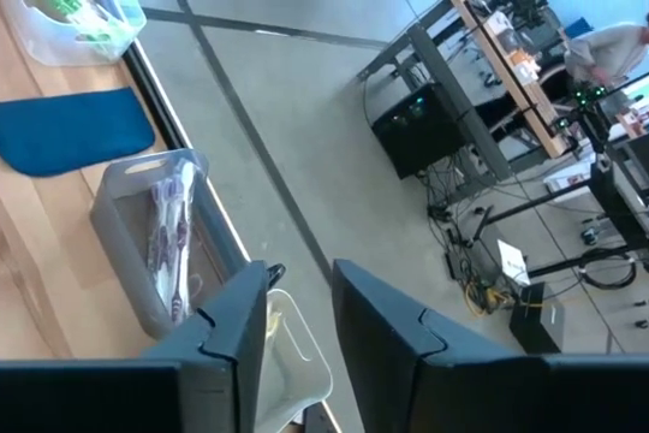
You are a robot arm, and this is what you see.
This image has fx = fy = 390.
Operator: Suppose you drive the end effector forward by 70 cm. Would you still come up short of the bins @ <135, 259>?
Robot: No
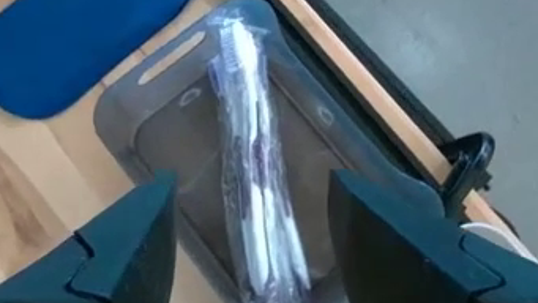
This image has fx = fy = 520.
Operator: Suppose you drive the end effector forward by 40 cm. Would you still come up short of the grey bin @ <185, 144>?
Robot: No
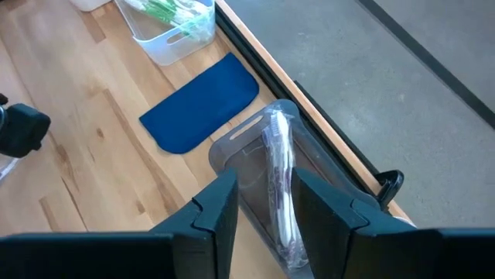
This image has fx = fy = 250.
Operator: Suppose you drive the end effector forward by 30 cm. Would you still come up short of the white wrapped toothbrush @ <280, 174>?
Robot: No
